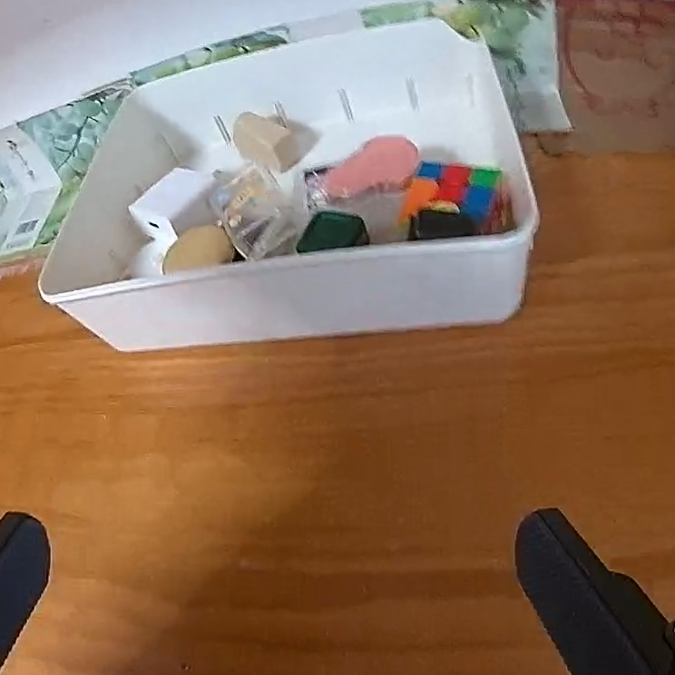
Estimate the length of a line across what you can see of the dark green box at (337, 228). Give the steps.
Actual size ≈ 4.2 cm
Edges: (302, 233), (365, 225)
Size in the image = √((365 − 302)² + (233 − 225)²) = 64 px
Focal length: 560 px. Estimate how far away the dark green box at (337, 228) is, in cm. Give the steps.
Distance from the camera = focal length × actual size ÷ size in the image = 560 × 4.2 ÷ 64 = 36.8 cm
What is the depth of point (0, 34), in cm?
42.7
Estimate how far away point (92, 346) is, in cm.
44.2
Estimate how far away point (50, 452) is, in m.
0.401
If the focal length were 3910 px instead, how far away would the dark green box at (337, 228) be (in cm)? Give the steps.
Distance from the camera = focal length × actual size ÷ size in the image = 3910 × 4.2 ÷ 64 = 256.6 cm
